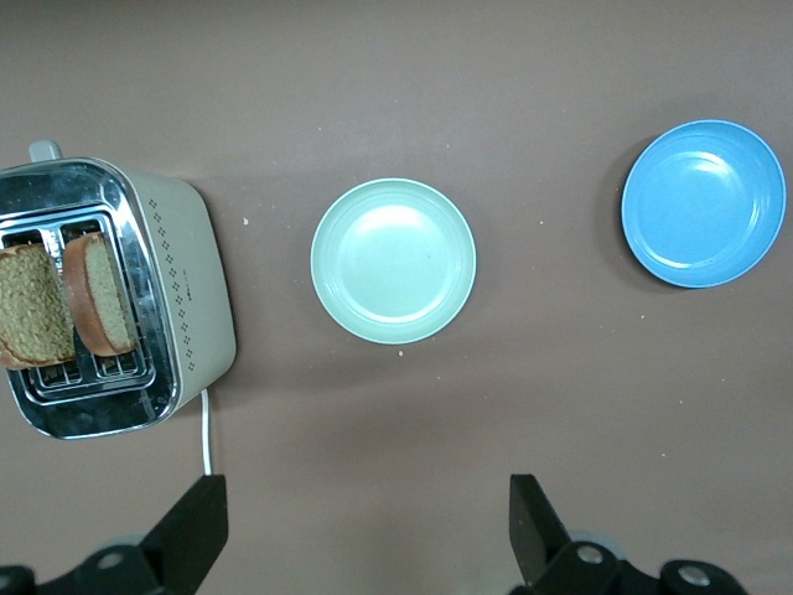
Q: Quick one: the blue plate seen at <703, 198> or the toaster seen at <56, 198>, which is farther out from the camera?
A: Looks like the blue plate.
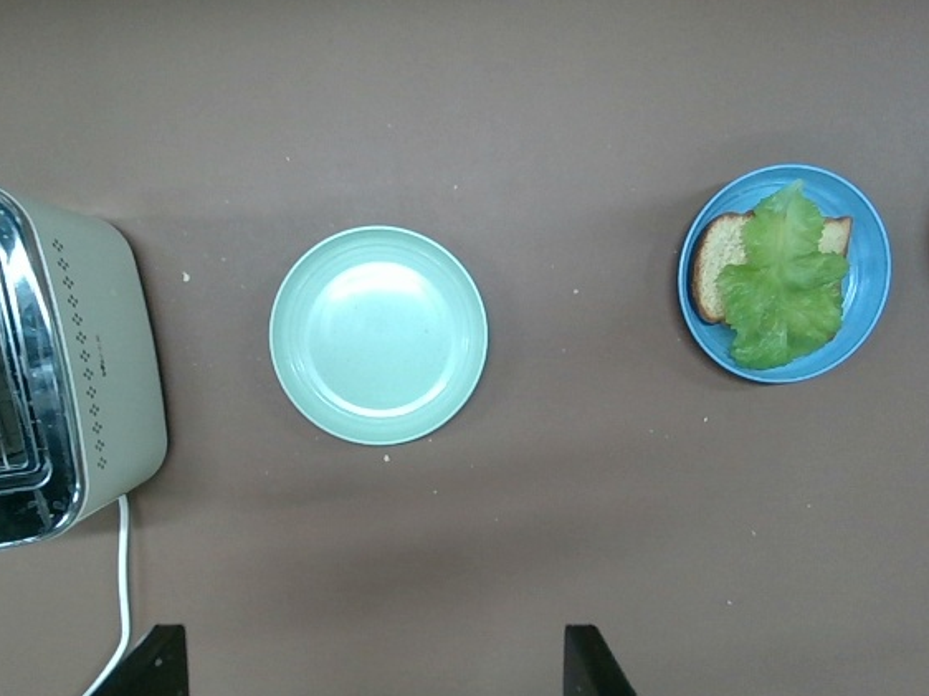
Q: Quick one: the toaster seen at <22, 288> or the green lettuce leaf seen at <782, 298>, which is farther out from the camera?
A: Looks like the green lettuce leaf.
